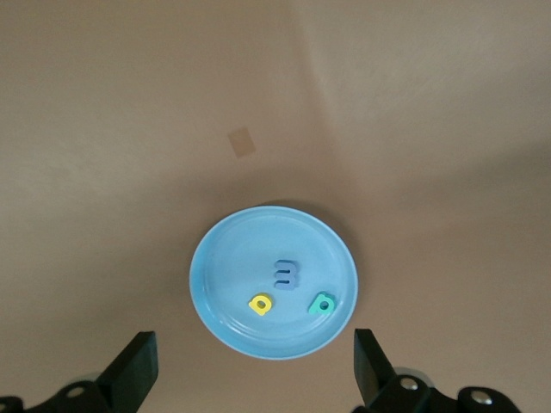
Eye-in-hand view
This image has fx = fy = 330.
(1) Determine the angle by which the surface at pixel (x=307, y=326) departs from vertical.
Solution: 70 degrees.
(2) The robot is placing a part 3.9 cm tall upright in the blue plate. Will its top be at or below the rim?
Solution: No.
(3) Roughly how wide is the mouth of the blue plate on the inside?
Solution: 18.9 cm.
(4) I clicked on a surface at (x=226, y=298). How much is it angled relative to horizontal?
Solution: 10 degrees.
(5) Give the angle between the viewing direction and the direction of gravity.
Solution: 15 degrees.
